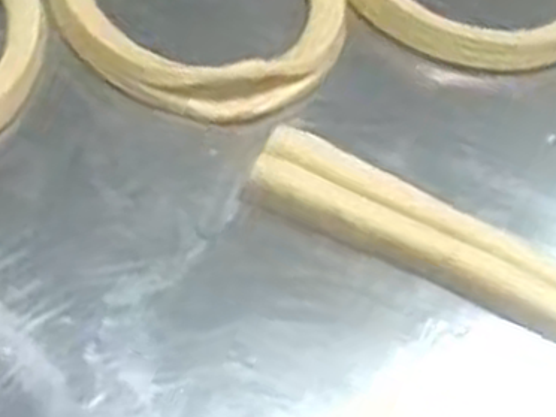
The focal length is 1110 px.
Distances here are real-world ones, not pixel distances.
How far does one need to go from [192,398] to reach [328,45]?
0.189m

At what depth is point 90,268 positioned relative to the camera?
0.473 metres

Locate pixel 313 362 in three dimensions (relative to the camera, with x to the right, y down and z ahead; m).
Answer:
(0.014, 0.064, 0.465)

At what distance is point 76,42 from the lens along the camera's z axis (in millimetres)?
521

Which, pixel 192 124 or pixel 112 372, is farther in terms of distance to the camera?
pixel 192 124

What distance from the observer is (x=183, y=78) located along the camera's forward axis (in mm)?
512

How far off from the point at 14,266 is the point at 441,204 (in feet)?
0.621

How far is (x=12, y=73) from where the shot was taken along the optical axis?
1.694 feet

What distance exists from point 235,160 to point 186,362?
0.334 ft

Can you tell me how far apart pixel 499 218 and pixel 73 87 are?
204 mm

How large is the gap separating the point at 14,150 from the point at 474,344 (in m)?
0.221

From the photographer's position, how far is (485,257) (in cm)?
49.3

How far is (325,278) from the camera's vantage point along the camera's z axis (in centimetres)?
48.3

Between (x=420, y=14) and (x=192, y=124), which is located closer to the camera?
(x=192, y=124)

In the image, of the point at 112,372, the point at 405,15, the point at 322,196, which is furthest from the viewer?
the point at 405,15

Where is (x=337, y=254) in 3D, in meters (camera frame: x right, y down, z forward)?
(0.026, 0.020, 0.488)

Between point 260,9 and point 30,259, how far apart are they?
0.606 feet

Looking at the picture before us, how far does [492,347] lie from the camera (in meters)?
0.477

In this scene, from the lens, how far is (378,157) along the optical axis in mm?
510

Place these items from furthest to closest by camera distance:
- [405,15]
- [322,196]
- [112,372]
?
[405,15] → [322,196] → [112,372]

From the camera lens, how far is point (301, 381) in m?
0.460

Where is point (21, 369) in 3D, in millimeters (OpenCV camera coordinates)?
(-104, 65, 443)

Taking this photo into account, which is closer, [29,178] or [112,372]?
[112,372]
